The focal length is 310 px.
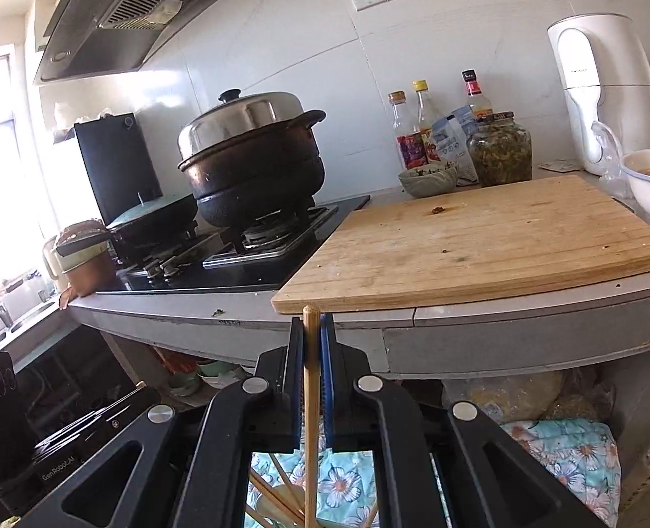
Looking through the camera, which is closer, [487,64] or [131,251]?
[487,64]

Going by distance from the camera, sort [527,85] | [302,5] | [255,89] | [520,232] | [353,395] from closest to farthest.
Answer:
[353,395], [520,232], [527,85], [302,5], [255,89]

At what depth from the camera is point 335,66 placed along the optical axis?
0.678m

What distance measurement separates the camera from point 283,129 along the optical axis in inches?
18.62

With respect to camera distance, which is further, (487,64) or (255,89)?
(255,89)

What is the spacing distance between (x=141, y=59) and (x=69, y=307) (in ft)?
3.288

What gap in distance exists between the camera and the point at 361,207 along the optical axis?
658 mm

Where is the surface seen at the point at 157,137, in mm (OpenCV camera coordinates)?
(-680, -512, 1033)

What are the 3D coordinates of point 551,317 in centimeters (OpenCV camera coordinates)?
(19.0, 4.7, 20.1)

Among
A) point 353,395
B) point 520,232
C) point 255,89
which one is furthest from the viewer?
point 255,89

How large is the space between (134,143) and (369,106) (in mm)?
960

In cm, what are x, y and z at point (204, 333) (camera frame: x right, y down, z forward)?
(-17.1, 10.0, 40.6)

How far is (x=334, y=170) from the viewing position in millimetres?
820

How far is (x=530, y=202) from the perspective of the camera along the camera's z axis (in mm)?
349

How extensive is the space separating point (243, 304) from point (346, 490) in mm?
313

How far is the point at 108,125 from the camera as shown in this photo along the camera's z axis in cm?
89.7

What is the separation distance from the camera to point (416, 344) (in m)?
0.266

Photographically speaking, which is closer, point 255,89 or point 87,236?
point 87,236

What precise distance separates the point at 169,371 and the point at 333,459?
0.809 metres

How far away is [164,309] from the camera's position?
1.519 feet

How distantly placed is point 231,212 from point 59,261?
2.478 feet

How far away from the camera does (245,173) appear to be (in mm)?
476

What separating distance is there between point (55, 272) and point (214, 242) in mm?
958
